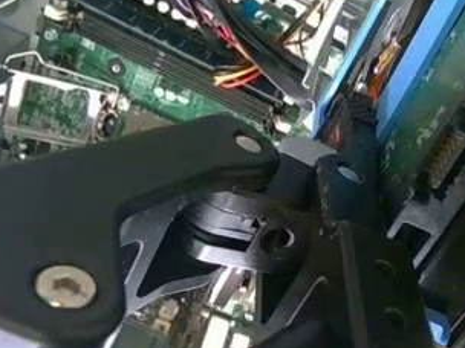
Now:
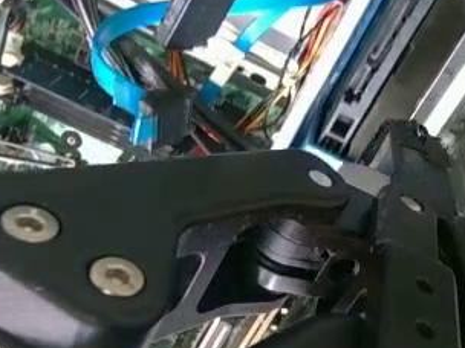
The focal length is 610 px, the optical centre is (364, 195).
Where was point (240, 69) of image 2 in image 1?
[273, 0]
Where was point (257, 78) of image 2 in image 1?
[288, 9]
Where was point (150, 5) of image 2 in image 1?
out of view
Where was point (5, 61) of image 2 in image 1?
out of view
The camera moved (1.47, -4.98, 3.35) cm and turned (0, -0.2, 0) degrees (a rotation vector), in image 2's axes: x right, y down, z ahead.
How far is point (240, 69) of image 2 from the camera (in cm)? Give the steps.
Match in image 1: (273, 0)
Lens distortion: small
Corrected for the turn = (273, 0) rotated by (0, 0.2, 0) degrees = (275, 0)
Parallax in y = 0 - 69 = -69 px
Pixels from centre = 0 - 195 = -195 px
Depth = (focal length · move down - pixels from centre · move ahead) / parallax = (610 · (-4.98) - (-195) · 3.35) / (-69) = (-3037.8 - (-653.25)) / (-69) = -2384.55 / (-69) = 34.6 cm
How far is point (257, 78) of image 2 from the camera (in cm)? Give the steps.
Match in image 1: (288, 9)
Lens distortion: small
Corrected for the turn = (288, 9) rotated by (0, 0.2, 0) degrees = (290, 9)
Parallax in y = 9 - 78 = -69 px
Pixels from centre = 9 - 195 = -186 px
Depth = (focal length · move down - pixels from centre · move ahead) / parallax = (610 · (-4.98) - (-186) · 3.35) / (-69) = (-3037.8 - (-623.1)) / (-69) = -2414.7 / (-69) = 35.0 cm
